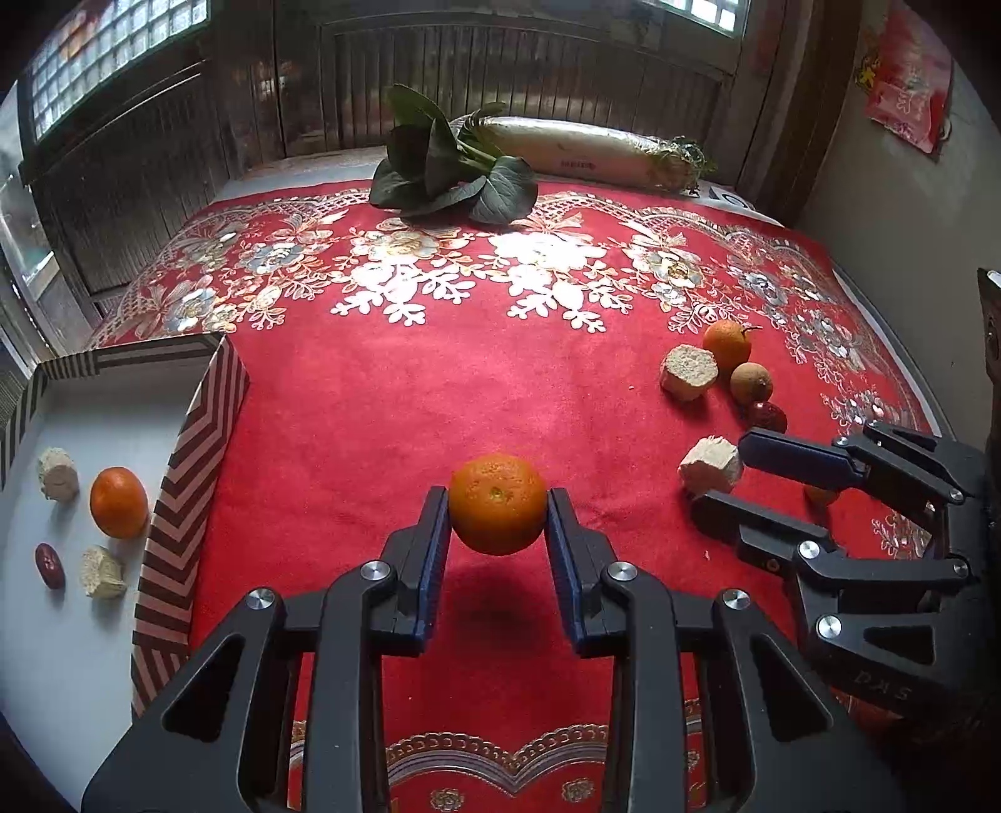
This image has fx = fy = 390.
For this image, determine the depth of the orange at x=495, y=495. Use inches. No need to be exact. about 4 inches
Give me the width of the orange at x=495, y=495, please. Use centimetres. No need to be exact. about 3 centimetres
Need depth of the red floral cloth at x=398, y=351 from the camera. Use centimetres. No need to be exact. about 20 centimetres
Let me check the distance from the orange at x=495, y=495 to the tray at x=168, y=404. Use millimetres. about 194 millimetres
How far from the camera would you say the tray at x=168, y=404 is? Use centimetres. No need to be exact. about 16 centimetres
